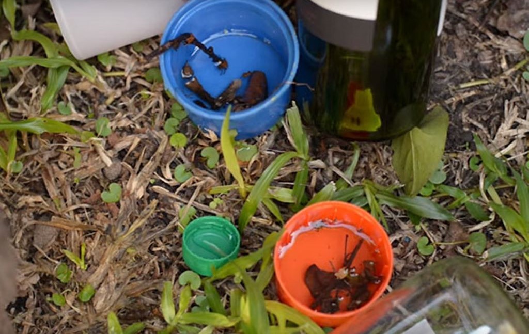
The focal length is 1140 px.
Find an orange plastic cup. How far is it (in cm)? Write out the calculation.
Location: (328, 253)
Endpoints: (278, 289), (377, 221)
Size in the image = √((377 - 278)² + (289 - 221)²) = 120 px
Actual size ≈ 6.1 cm
Distance = focal length · actual size / size in the image = 1140 · 6.1 / 120 = 58.0 cm
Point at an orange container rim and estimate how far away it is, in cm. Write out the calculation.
Location: (303, 222)
Endpoints: (324, 324), (337, 201)
Size in the image = √((337 - 324)² + (324 - 201)²) = 124 px
Actual size ≈ 6.1 cm
Distance = focal length · actual size / size in the image = 1140 · 6.1 / 124 = 56.1 cm
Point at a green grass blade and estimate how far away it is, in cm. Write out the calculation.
Location: (231, 154)
Endpoints: (228, 107), (243, 197)
Size in the image = √((243 - 228)² + (197 - 107)²) = 91 px
Actual size ≈ 4.6 cm
Distance = focal length · actual size / size in the image = 1140 · 4.6 / 91 = 57.6 cm
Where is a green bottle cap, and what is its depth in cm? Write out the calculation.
Location: (210, 244)
Endpoints: (187, 265), (232, 223)
Size in the image = √((232 - 187)² + (265 - 223)²) = 62 px
Actual size ≈ 3.1 cm
Distance = focal length · actual size / size in the image = 1140 · 3.1 / 62 = 57.0 cm
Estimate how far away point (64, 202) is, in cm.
60.5
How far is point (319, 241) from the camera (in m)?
0.581
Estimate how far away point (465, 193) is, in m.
0.595
